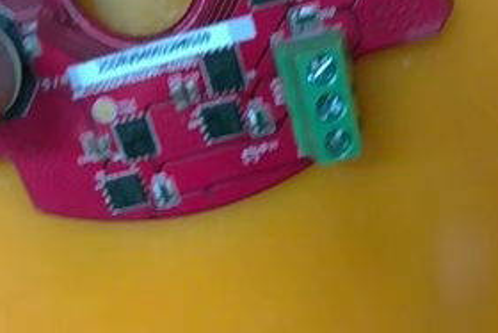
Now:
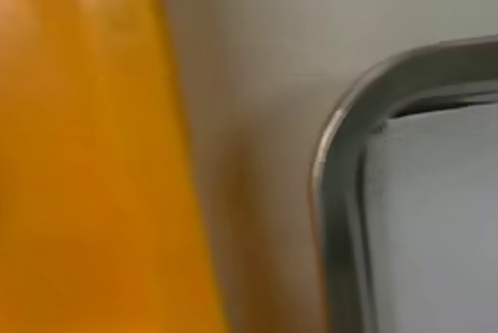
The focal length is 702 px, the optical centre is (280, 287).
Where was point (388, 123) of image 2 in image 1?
out of view
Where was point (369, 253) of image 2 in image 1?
out of view
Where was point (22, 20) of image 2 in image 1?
out of view
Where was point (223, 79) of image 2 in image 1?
out of view
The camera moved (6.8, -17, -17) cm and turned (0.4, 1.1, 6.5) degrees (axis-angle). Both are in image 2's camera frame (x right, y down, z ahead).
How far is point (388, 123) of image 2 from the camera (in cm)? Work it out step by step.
In image 1: out of view, so can't triangulate
Estimated depth ~ 22.1 cm
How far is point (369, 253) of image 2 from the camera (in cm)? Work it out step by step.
In image 1: out of view, so can't triangulate
Estimated depth ~ 23.2 cm
